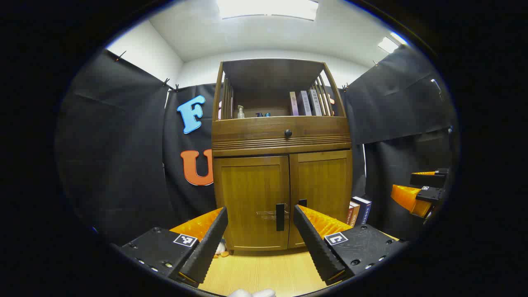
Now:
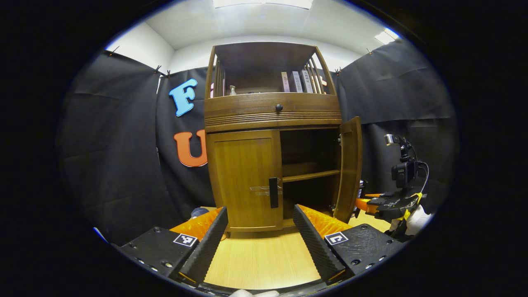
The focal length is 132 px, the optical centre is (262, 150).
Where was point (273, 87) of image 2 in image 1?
[281, 108]
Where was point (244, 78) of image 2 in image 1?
[252, 97]
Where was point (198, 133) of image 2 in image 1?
[205, 152]
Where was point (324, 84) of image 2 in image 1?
[332, 102]
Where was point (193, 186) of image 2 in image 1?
[198, 203]
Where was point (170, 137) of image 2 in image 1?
[176, 154]
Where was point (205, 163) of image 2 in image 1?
[211, 182]
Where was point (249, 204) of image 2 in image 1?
[255, 227]
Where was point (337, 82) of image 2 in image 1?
[344, 99]
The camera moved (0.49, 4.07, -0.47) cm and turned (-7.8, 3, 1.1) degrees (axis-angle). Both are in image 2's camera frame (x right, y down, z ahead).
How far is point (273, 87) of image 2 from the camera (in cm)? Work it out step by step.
In image 1: (281, 108)
Lens distortion: too large to triangulate
Estimated depth ≈ 77.9 cm
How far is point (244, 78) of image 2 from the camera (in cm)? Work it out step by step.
In image 1: (252, 97)
Lens distortion: too large to triangulate
Estimated depth ≈ 75.6 cm
